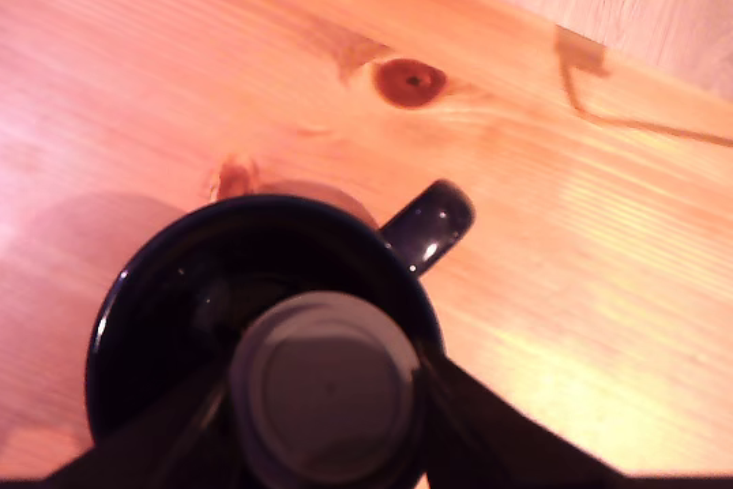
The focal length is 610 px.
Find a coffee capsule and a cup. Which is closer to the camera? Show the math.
Coffee capsule: pixel (324, 402), depth ≈ 10.3 cm
Cup: pixel (135, 285), depth ≈ 14.2 cm
Comparison: 10.3 < 14.2
Closer: coffee capsule
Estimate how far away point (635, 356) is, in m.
0.24
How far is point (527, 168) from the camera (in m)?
0.25
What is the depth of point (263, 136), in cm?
24.5
